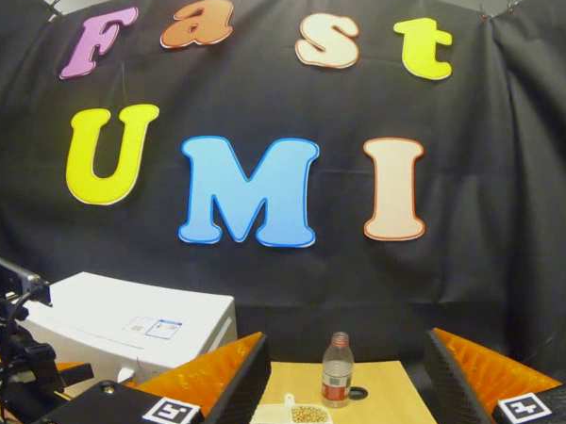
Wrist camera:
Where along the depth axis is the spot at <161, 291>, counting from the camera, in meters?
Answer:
0.575
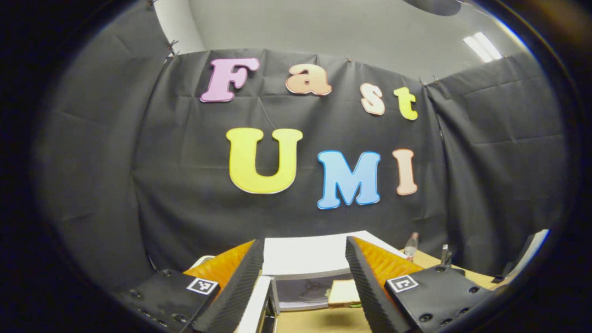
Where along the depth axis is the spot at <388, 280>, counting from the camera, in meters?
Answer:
0.067
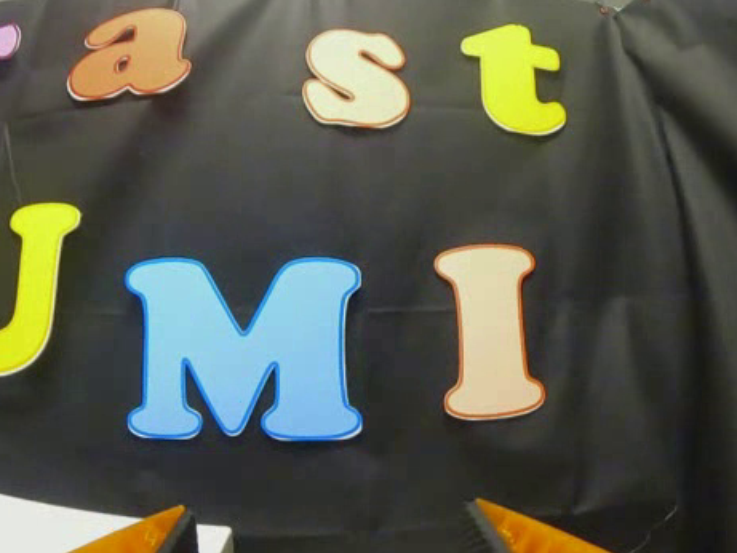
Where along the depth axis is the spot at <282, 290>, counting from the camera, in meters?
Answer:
0.697
